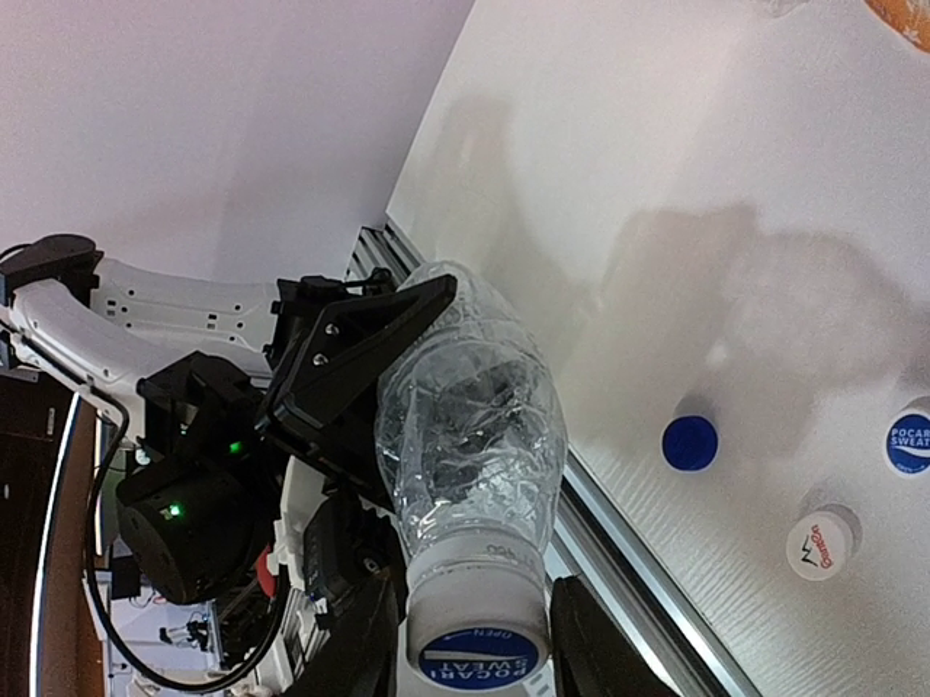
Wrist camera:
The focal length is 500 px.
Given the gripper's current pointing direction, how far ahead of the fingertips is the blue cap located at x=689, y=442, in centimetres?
13.9 centimetres.

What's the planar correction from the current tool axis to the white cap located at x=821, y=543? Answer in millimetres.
Right: 157 millimetres, down: 64 millimetres.

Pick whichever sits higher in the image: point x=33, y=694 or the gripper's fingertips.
The gripper's fingertips.

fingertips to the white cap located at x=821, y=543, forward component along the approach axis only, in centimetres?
5.5 centimetres.

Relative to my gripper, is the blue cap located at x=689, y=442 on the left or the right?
Right.

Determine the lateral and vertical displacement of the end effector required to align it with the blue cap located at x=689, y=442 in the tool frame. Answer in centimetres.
Right: 11.9 centimetres, down: 6.3 centimetres.

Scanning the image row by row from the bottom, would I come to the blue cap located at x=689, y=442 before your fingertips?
No.

